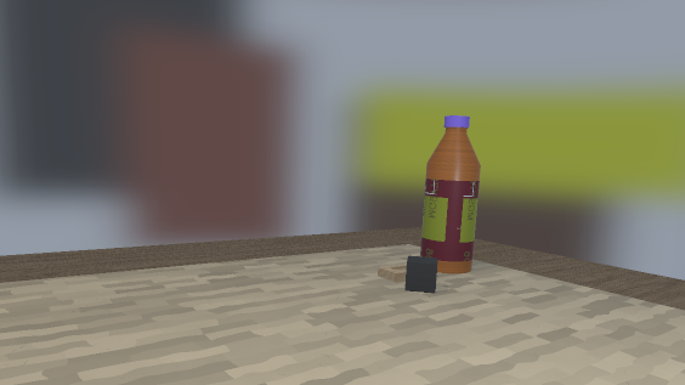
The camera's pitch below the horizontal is 4 deg.
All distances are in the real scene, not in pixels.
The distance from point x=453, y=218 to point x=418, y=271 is 11.3 cm.
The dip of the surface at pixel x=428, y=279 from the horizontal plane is 90 deg.
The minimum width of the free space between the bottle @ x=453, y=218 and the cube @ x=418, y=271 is 6.7 cm.
